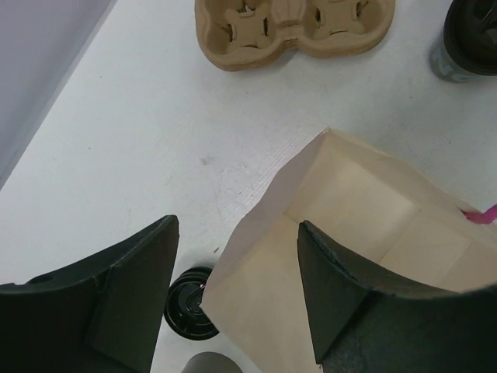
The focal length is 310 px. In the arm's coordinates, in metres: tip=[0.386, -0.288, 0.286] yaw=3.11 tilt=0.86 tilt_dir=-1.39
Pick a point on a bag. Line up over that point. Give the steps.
Bag: at (370, 201)
Going straight down, the gripper lands at: (292, 193)
Gap right in the picture ≈ 0.096 m
Gap up in the picture ≈ -0.008 m
Picture right, in the arm's axes = (cos(yaw), sin(yaw)) = (cos(3.11), sin(3.11)) = (-1.000, 0.032)
Picture up, in the arm's axes = (-sin(yaw), cos(yaw)) = (-0.032, -1.000)
Move = gap right * picture right + gap up * picture up = 0.096 * (-1.000, 0.032) + (-0.008) * (-0.032, -1.000) = (-0.096, 0.011) m
New position = tip + move = (0.386, -0.288) + (-0.096, 0.011) = (0.290, -0.277) m
Distance to move = sqrt((-0.096)^2 + 0.011^2) = 0.097 m
Lined up before moving (within 0.02 m)? 0.097 >= 0.02, so no
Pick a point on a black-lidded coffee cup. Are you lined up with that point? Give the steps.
Black-lidded coffee cup: at (463, 56)
Going straight down, the gripper lands at: (292, 193)
Gap right in the picture ≈ 0.158 m
Gap up in the picture ≈ 0.130 m
Picture right, in the arm's axes = (cos(yaw), sin(yaw)) = (cos(3.11), sin(3.11)) = (-1.000, 0.032)
Picture up, in the arm's axes = (-sin(yaw), cos(yaw)) = (-0.032, -1.000)
Move = gap right * picture right + gap up * picture up = 0.158 * (-1.000, 0.032) + 0.130 * (-0.032, -1.000) = (-0.162, -0.125) m
New position = tip + move = (0.386, -0.288) + (-0.162, -0.125) = (0.224, -0.413) m
Distance to move = sqrt((-0.162)^2 + (-0.125)^2) = 0.205 m
Lined up (within 0.02 m)? 0.205 >= 0.02, so no
